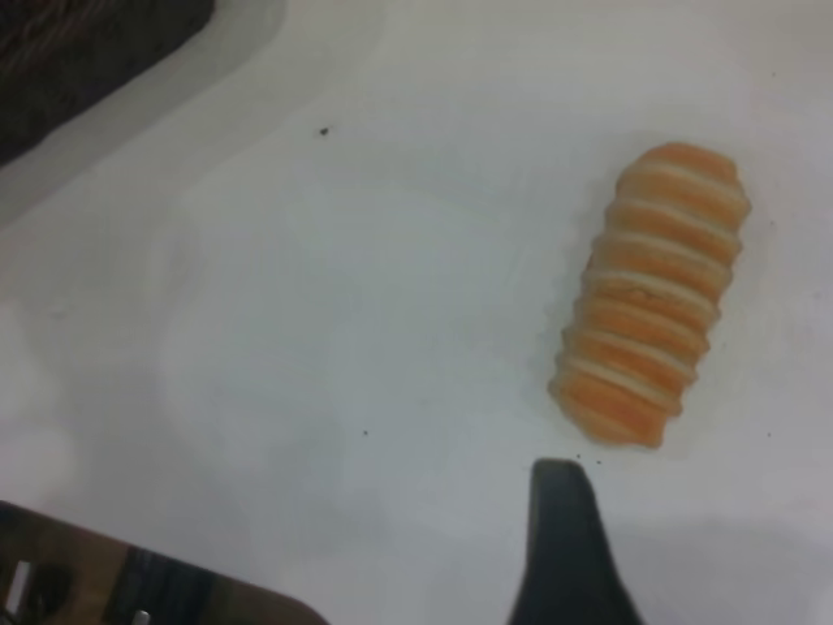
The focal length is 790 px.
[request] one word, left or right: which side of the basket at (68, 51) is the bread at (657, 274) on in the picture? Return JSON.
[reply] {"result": "right"}
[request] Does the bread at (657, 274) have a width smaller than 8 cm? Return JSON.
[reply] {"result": true}
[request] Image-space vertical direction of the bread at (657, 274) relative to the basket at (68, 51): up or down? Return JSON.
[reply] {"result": "down"}
